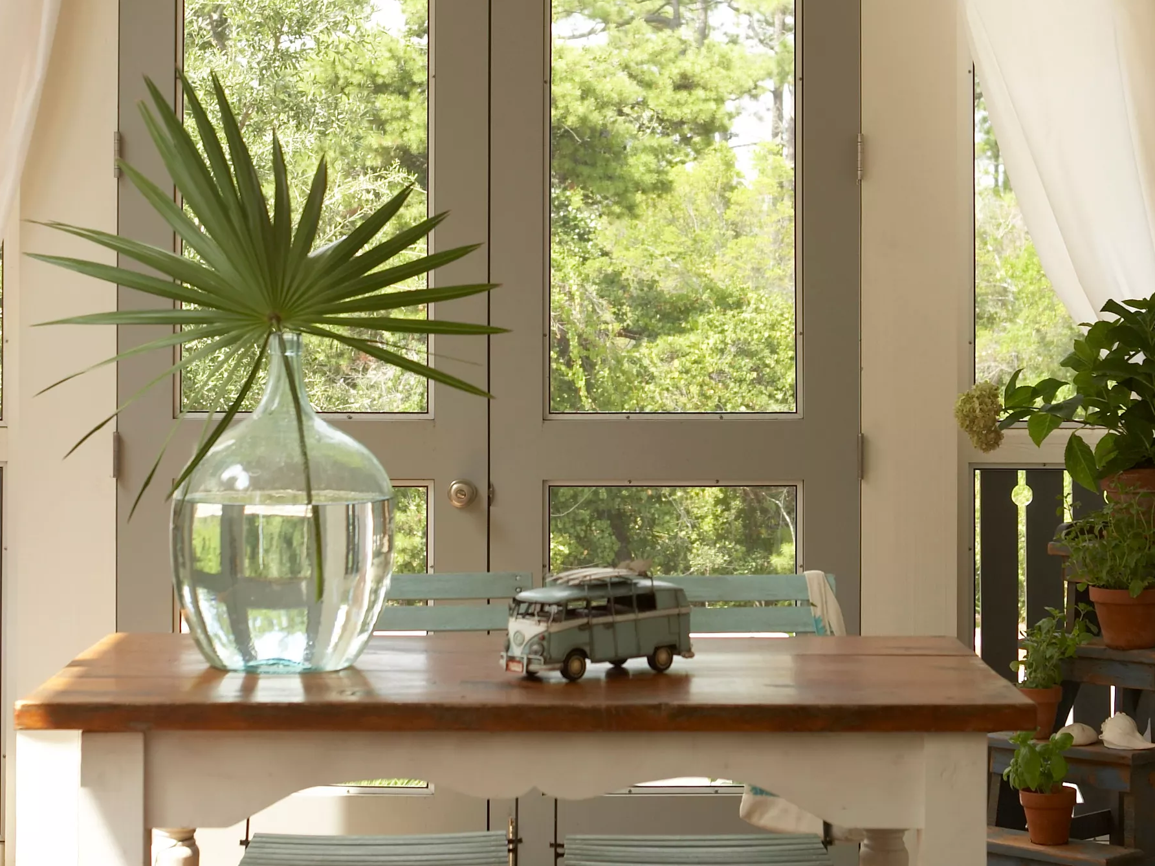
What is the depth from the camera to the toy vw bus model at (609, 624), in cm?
302.1
